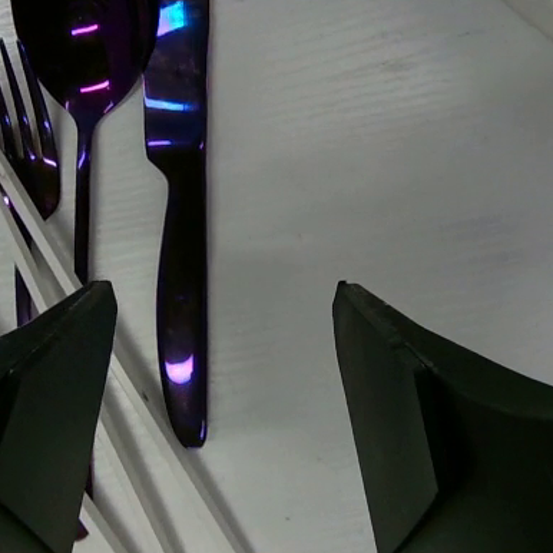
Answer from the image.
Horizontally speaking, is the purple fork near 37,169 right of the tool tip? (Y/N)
N
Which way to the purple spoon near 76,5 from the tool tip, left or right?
Left
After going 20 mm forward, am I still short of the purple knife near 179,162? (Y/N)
Y
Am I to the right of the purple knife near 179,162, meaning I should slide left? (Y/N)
Y
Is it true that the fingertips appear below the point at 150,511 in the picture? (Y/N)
N
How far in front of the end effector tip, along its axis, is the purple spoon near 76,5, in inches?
2.2 in
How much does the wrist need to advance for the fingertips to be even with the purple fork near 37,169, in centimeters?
4.6 cm
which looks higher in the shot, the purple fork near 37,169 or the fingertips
The purple fork near 37,169
